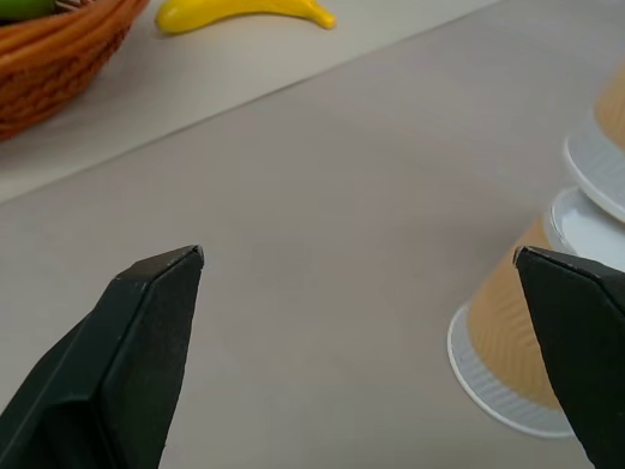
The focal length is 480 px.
Find the depth of pixel x=145, y=52. Answer in cm. A rough figure will do. Tell me briefly.
Answer: Close to 37 cm.
Find the depth of pixel x=170, y=197. Answer in cm. A rough figure will do. Tell me briefly.
Answer: Close to 27 cm.
Find the depth of pixel x=120, y=25. Answer in cm. A rough figure will do. Tell me briefly.
Answer: Close to 27 cm.
